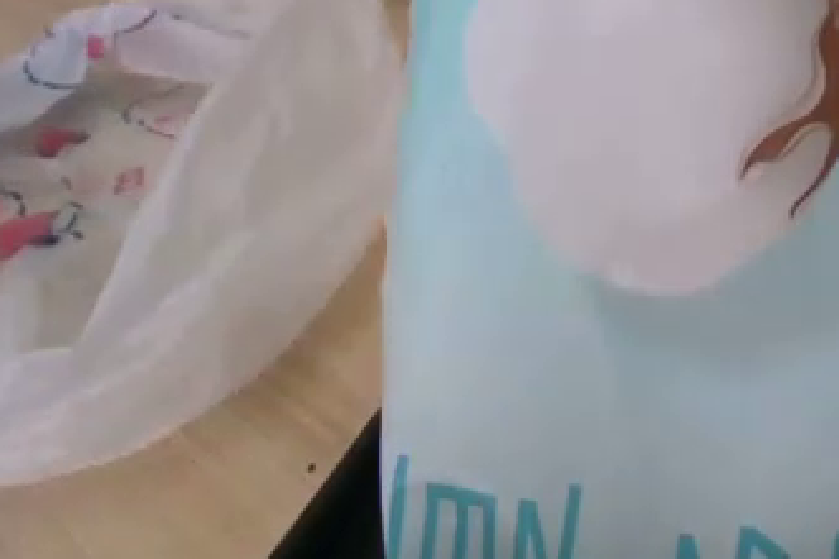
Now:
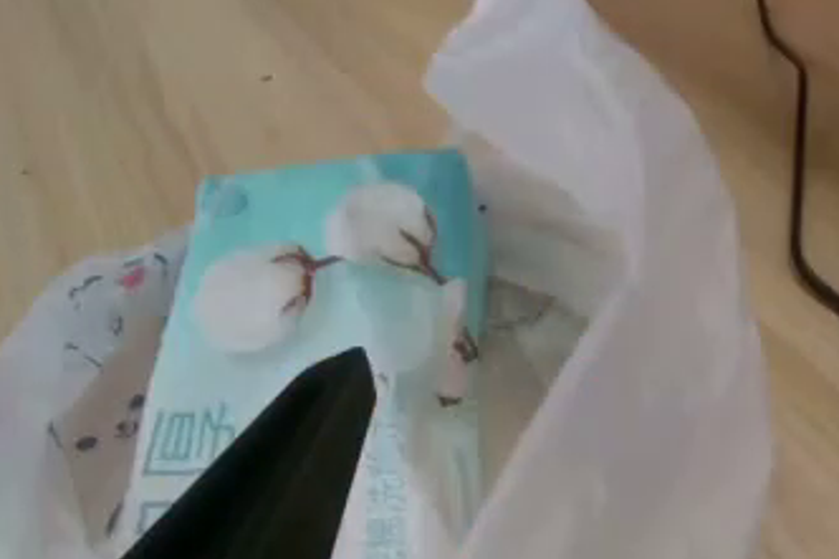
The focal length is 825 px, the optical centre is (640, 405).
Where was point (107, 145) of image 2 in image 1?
out of view
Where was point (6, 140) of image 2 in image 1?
out of view
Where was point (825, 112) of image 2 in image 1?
out of view
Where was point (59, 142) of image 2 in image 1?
out of view
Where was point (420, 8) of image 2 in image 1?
out of view
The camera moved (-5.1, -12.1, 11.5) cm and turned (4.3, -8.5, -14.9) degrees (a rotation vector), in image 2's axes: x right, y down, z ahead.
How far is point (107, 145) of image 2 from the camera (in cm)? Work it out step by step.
Match in image 1: out of view, so can't triangulate
Depth by eye ≈ 43.5 cm
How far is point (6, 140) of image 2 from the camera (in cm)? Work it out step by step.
Match in image 1: out of view, so can't triangulate
Depth by eye ≈ 44.1 cm
